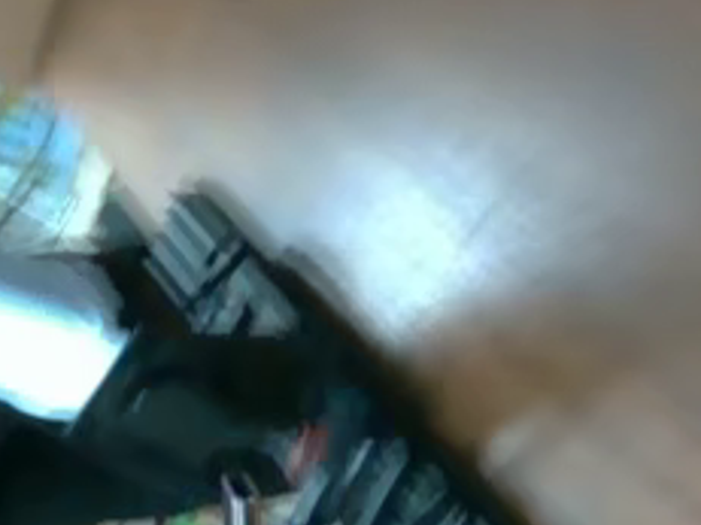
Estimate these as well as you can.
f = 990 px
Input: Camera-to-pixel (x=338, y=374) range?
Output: 533 mm.
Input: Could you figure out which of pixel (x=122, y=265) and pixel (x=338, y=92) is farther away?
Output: Pixel (x=338, y=92).
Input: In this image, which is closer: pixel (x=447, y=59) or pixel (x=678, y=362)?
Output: Pixel (x=678, y=362).
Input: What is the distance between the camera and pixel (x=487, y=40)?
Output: 502 mm.
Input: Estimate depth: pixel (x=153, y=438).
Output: 470 mm.
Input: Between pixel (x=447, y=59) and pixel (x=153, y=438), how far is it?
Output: 244 mm.
